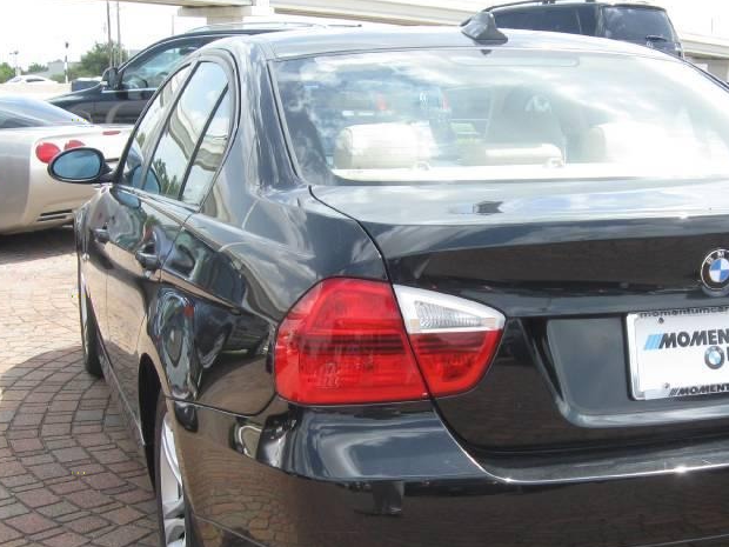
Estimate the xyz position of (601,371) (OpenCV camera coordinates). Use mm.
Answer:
(505, 208, 2606)

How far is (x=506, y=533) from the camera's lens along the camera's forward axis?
8.29ft

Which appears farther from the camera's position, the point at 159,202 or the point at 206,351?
the point at 159,202

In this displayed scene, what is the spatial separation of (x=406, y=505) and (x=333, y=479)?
0.16 m

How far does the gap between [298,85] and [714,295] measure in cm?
140

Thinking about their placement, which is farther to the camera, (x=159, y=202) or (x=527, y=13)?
(x=527, y=13)

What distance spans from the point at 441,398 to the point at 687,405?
56cm

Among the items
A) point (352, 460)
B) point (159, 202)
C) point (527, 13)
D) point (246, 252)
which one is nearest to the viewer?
point (352, 460)

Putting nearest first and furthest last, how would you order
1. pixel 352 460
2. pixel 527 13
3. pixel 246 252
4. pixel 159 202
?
1. pixel 352 460
2. pixel 246 252
3. pixel 159 202
4. pixel 527 13

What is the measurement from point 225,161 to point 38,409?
2935 mm

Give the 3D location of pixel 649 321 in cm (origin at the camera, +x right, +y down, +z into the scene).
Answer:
(61, 10, 262)

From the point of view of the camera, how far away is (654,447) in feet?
8.62

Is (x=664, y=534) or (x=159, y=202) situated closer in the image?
(x=664, y=534)

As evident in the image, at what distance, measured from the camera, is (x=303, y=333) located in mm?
2621

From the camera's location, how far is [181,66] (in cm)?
470

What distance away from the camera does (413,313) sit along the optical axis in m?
2.54

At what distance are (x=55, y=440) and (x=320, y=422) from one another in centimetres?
318

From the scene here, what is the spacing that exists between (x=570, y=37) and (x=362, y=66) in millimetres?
914

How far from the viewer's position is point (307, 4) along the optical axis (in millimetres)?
69835

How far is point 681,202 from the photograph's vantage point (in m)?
2.78

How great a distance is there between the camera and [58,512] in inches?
180

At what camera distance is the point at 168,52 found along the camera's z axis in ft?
48.2

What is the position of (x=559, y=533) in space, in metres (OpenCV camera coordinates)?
(0.41, 0.54, 2.54)
